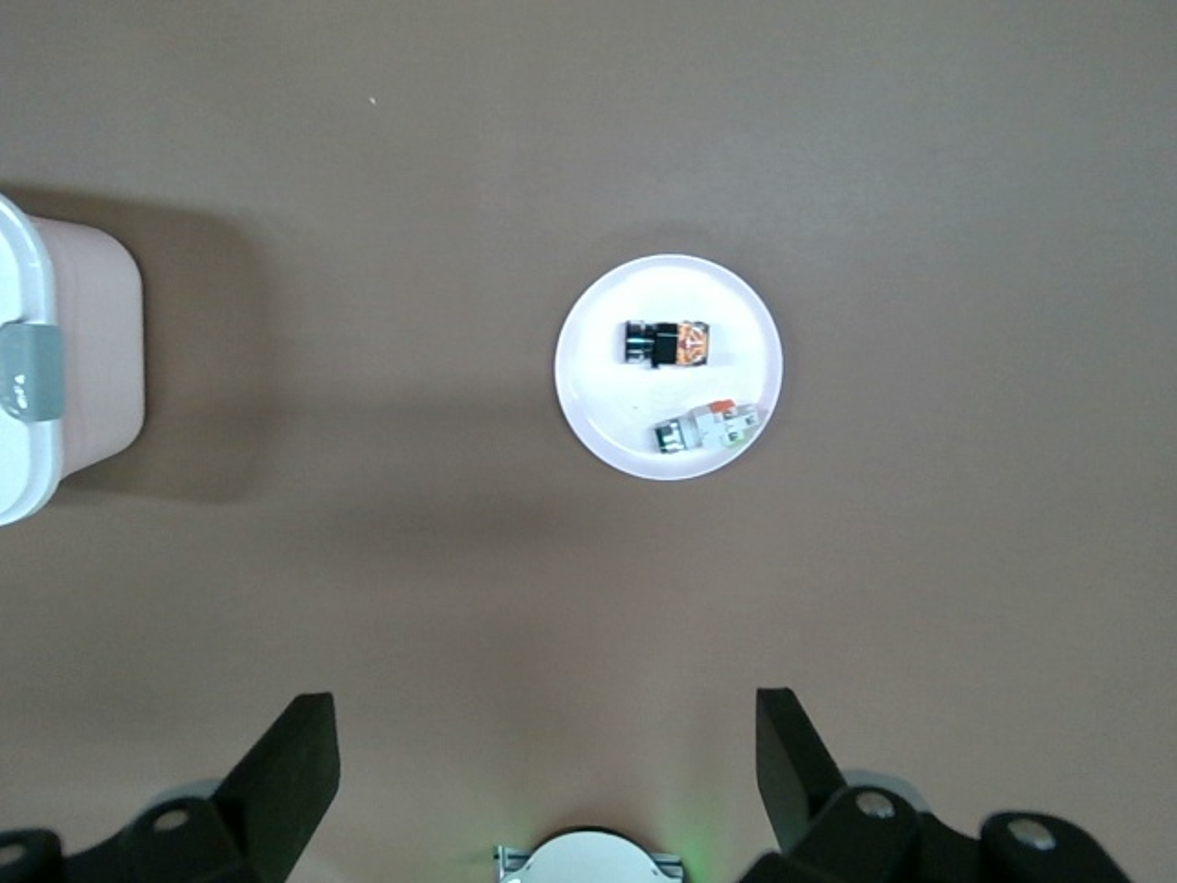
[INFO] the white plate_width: 186 mm
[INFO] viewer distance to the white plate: 606 mm
